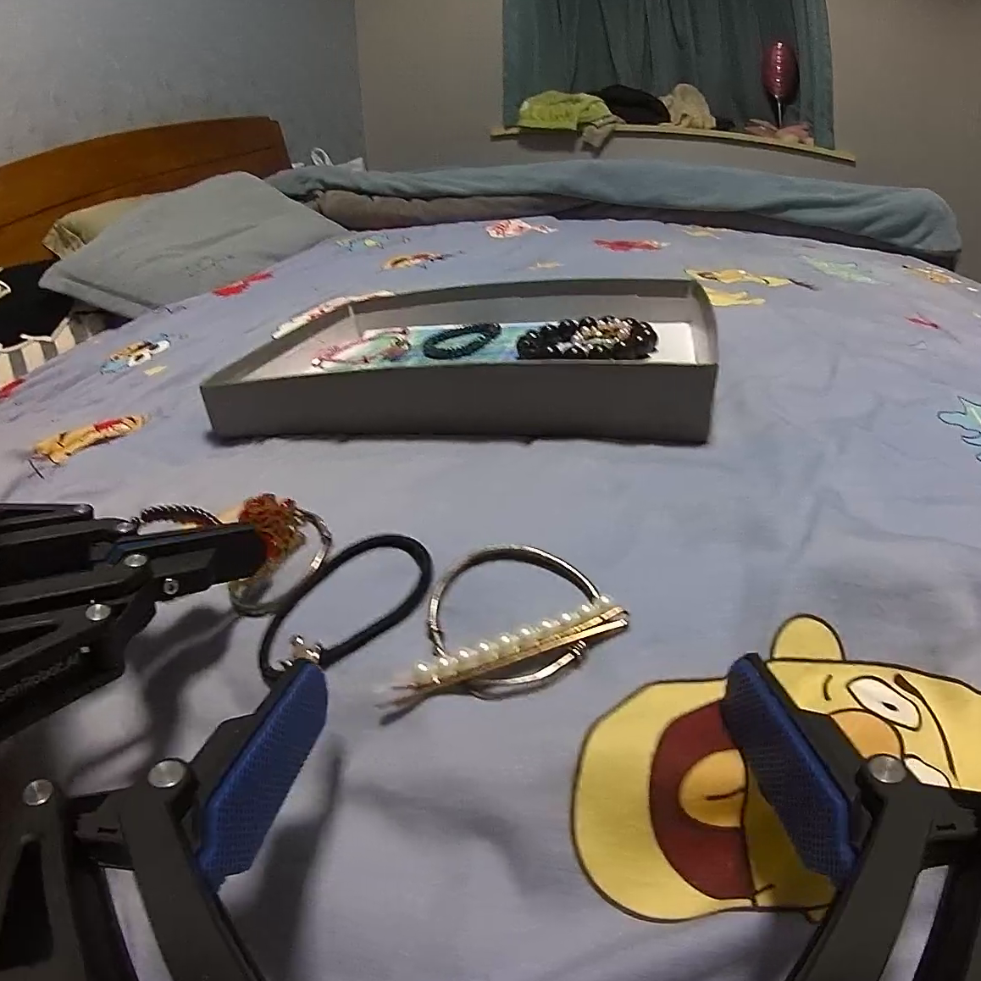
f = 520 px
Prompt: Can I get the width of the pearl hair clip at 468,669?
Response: ~54 mm.

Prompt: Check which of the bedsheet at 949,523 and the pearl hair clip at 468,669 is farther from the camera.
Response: The bedsheet.

